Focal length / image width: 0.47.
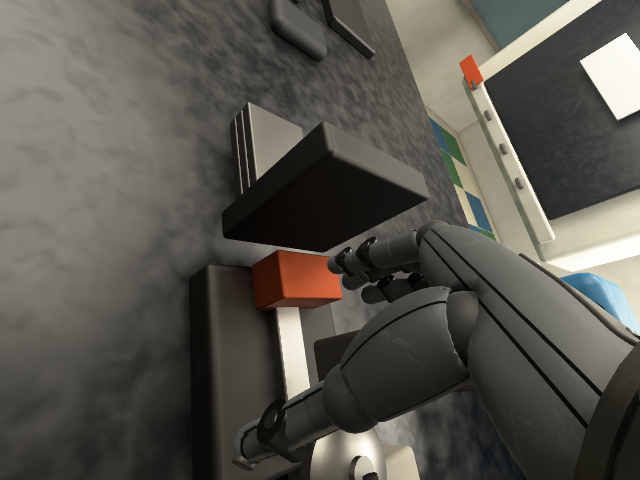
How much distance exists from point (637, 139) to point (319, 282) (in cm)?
229.4

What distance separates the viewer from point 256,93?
2.161 ft

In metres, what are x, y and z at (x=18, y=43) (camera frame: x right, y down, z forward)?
(-0.362, -0.236, 0.379)

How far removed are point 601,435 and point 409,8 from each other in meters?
4.310

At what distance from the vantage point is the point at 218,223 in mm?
475

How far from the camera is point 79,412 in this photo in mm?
294

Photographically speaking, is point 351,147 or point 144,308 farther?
point 144,308

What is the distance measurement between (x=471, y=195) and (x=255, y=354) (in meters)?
5.014

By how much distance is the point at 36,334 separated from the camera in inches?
11.56

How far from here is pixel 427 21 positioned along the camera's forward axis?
358.0cm

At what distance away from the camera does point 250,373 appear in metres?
0.357

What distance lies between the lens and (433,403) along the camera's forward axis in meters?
0.671

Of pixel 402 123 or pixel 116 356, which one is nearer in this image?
pixel 116 356

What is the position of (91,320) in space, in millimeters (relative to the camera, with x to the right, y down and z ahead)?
(-236, 83, 326)

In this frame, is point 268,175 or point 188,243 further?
point 188,243

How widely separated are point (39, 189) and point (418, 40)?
14.503 ft

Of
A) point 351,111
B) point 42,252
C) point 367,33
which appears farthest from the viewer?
point 367,33

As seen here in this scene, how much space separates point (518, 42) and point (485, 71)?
10.34 inches

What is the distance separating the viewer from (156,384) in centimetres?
34.3

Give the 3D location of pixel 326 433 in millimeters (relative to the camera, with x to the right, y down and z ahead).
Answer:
(2, 55, 90)

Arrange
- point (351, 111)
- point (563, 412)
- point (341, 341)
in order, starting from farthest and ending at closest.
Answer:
point (351, 111), point (341, 341), point (563, 412)

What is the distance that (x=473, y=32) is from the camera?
3.809m

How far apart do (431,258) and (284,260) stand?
288mm
